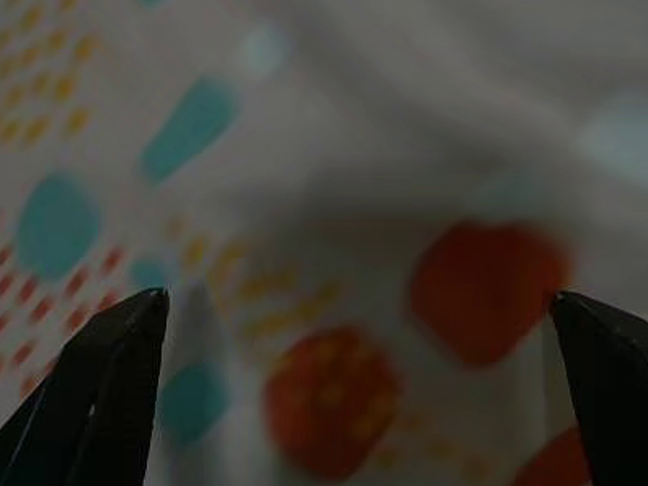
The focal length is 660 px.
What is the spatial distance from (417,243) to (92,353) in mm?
67

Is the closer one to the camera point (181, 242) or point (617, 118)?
point (617, 118)

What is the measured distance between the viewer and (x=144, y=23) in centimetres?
16.0

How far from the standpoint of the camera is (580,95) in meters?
0.117

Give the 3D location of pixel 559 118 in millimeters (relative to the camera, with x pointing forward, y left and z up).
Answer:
(118, -42, 22)

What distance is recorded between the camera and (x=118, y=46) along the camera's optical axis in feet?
0.536

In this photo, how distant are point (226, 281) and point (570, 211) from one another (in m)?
0.071

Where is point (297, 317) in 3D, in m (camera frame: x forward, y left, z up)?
(0.138, 0.006, -0.015)

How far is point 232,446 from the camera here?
0.469ft

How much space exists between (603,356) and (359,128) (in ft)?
0.208

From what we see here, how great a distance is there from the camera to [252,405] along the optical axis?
141 millimetres

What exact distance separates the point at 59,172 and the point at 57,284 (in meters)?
0.029

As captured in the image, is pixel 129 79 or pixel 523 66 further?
pixel 129 79

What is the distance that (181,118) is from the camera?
151 millimetres

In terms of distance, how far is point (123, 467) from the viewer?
3.29 inches

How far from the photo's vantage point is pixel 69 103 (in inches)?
6.61

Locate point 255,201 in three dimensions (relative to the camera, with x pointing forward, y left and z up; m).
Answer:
(0.141, 0.015, 0.009)

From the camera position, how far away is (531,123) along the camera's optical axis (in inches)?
4.72

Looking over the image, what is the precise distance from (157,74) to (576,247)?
0.332ft
